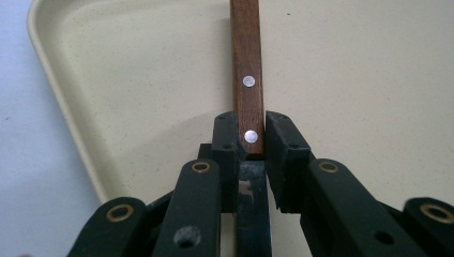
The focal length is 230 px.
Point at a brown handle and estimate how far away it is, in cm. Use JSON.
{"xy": [244, 19], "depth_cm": 10.8}
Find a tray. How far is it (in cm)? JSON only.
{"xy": [134, 54], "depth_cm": 12.2}
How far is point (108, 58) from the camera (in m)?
0.118
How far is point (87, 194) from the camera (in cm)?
9.4
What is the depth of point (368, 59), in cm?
16.3
